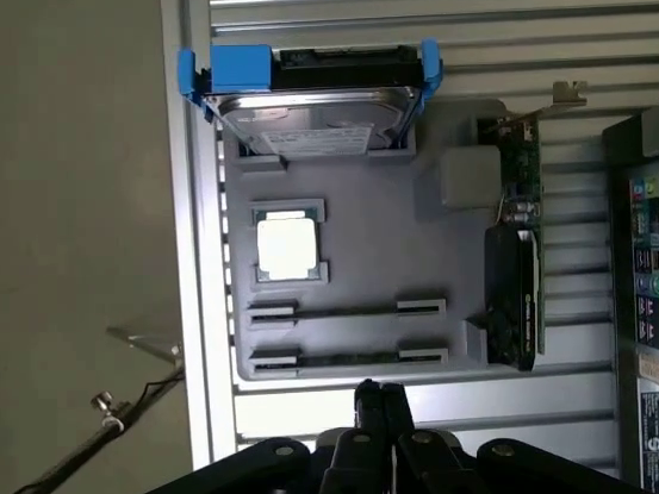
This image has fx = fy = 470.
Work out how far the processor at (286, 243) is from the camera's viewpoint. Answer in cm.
34.4 centimetres
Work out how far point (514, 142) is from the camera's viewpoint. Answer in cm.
29.4 centimetres
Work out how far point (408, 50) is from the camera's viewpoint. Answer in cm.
20.8 centimetres
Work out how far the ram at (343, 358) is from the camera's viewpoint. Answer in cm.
35.3 centimetres
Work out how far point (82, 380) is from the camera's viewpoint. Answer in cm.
124.4 centimetres
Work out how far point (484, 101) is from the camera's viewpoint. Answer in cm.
35.5 centimetres
